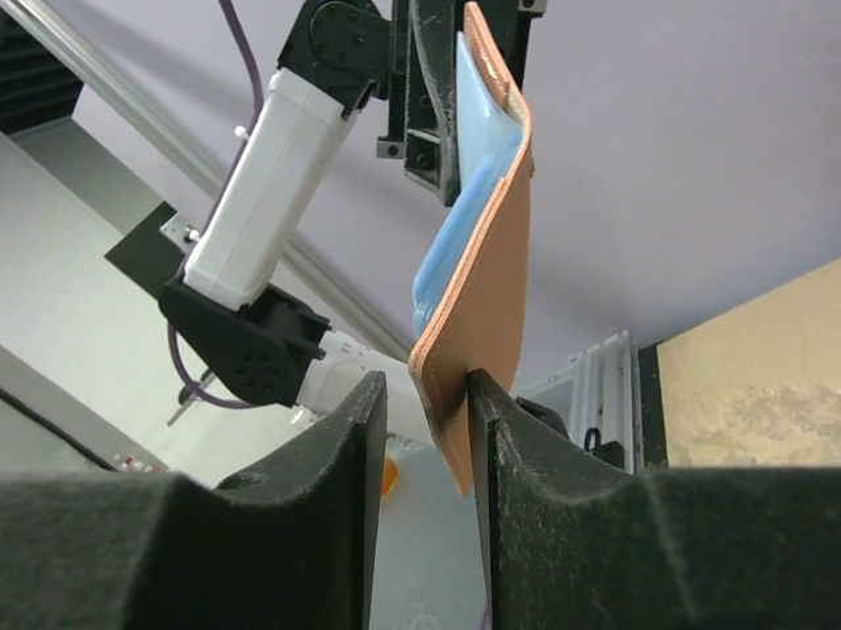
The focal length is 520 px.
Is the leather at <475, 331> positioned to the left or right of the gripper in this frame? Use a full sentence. Compared with the jaws, the leather at <475, 331> is off to the right.
